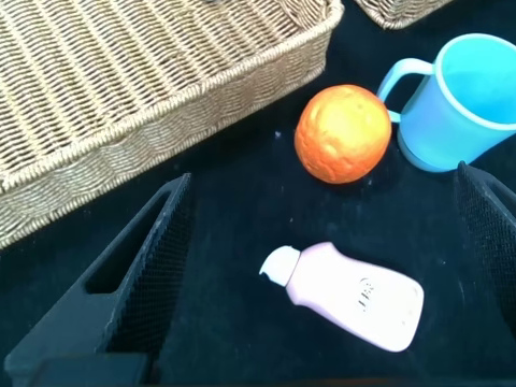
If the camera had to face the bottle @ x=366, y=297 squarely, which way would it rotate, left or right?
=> Right.
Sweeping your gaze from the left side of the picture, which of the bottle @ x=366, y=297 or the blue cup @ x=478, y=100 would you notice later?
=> The blue cup.
